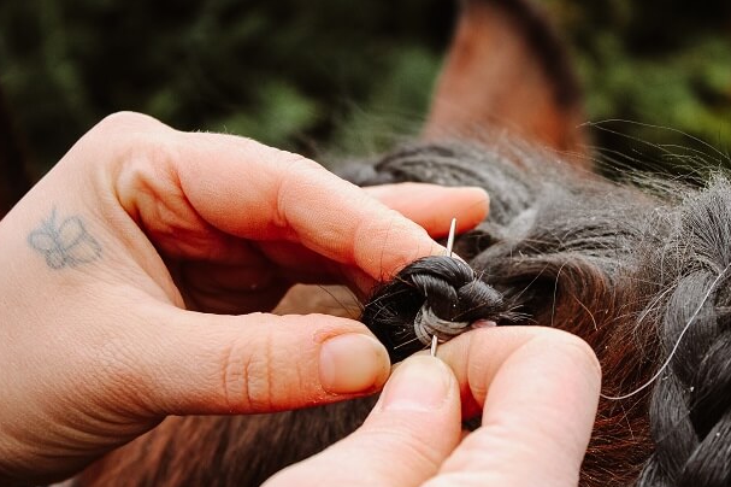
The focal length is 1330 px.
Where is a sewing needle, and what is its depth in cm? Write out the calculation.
Position in the image: (446, 253)
Edges: (432, 356), (454, 218)
Size in pixels = sqrt((454 - 432)^2 + (356 - 218)^2) = 140 px
Actual size ≈ 4.1 cm
Depth = focal length * actual size / size in pixels = 1330 * 4.1 / 140 = 38.9 cm
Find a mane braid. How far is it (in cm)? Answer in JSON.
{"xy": [707, 376], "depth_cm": 35.4}
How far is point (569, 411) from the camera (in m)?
0.337
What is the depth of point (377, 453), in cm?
33.8
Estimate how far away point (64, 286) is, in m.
0.406
